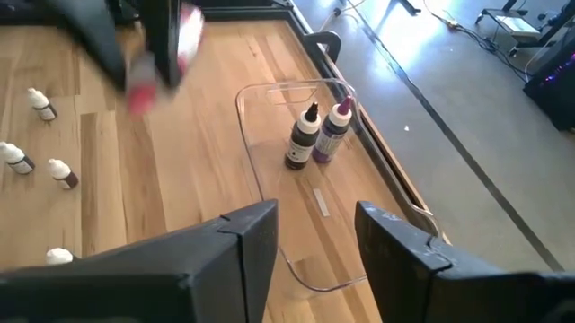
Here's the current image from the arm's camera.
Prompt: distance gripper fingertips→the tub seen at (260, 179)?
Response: 30.8 cm.

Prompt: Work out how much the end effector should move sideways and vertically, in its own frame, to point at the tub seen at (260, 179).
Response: Left: 5.7 cm; down: 11.2 cm.

